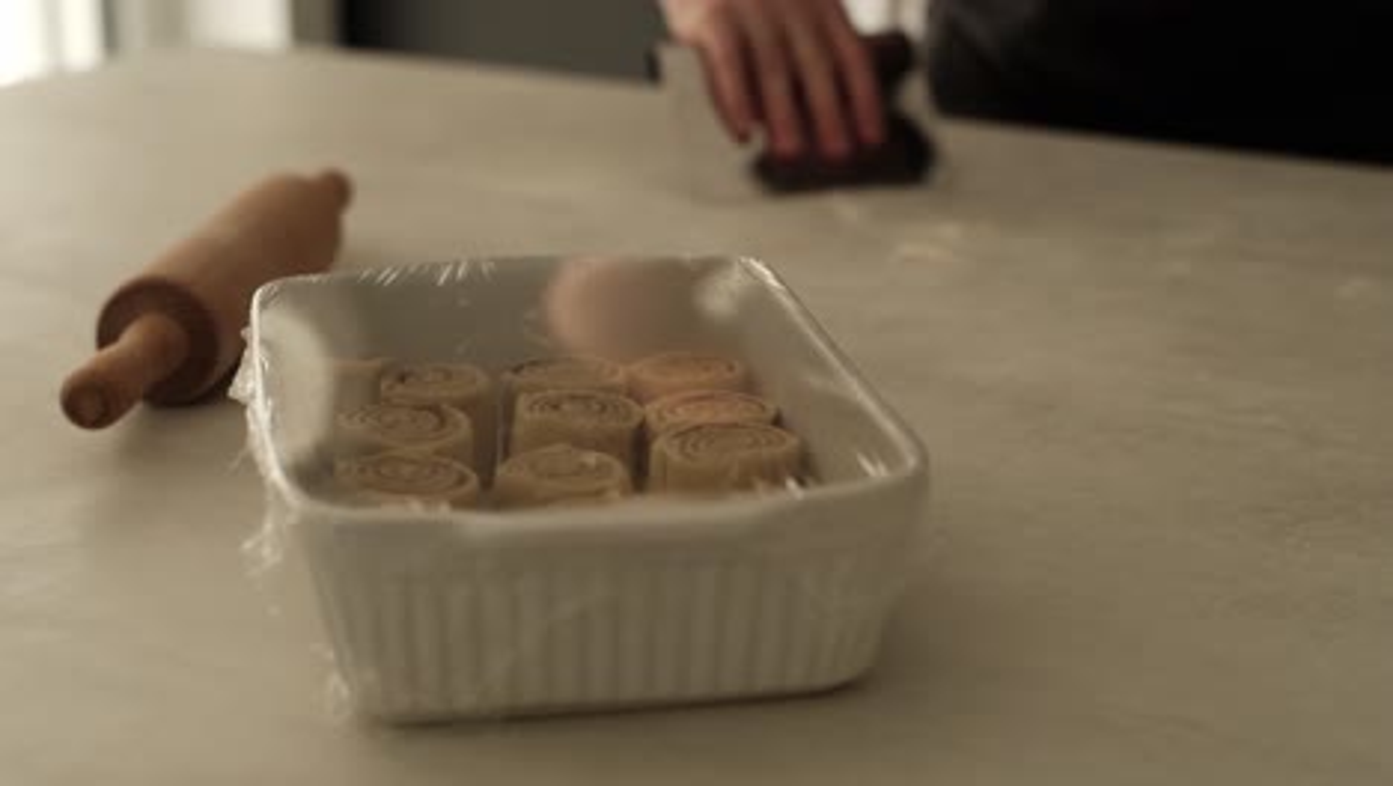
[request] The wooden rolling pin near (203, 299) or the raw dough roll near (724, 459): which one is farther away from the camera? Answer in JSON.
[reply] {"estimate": "wooden rolling pin"}
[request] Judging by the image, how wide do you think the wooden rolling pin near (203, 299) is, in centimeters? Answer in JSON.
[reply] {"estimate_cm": 6.0}
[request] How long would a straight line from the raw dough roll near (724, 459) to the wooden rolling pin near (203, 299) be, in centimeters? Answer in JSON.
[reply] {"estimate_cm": 34.9}
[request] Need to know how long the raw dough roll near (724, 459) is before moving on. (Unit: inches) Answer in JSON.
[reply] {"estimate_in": 2.4}
